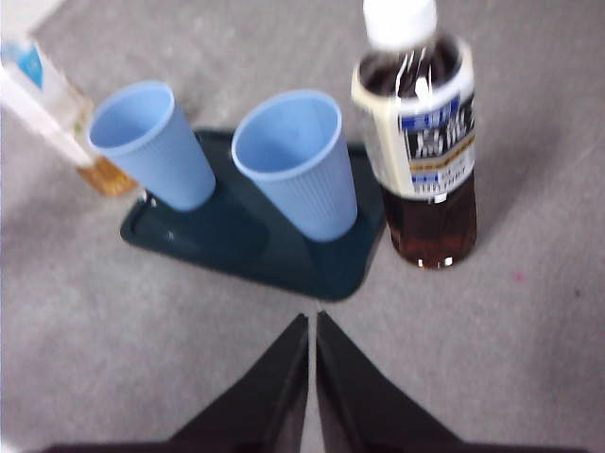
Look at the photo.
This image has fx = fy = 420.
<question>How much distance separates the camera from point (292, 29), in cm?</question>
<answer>55.6 cm</answer>
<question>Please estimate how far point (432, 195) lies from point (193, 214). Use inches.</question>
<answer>10.3 in</answer>
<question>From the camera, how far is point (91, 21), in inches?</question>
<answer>29.7 in</answer>
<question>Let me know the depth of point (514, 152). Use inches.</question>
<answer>14.2 in</answer>
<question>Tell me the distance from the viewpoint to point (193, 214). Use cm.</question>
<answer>42.7 cm</answer>
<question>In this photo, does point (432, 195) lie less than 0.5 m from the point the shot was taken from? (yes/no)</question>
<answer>yes</answer>
